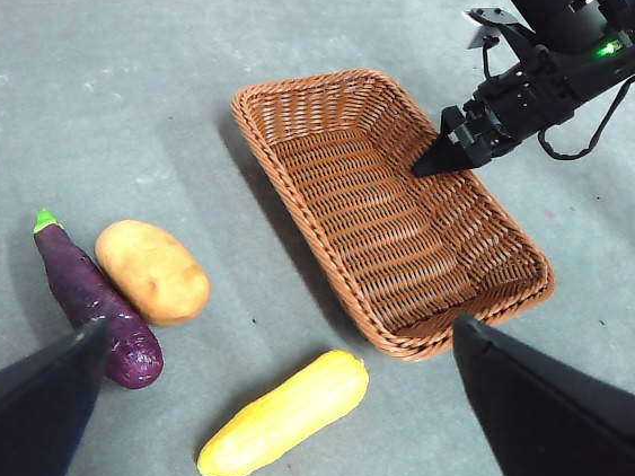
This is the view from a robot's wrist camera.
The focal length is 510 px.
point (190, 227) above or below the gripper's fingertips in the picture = Above.
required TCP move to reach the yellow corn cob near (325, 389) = Right 2.9 centimetres, down 15.5 centimetres, forward 17.8 centimetres.
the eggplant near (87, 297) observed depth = 35.9 centimetres.
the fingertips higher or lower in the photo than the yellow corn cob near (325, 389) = Higher.
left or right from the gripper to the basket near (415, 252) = Right.
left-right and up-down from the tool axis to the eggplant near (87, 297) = Left 13.7 centimetres, down 9.8 centimetres.
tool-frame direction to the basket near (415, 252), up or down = Down.
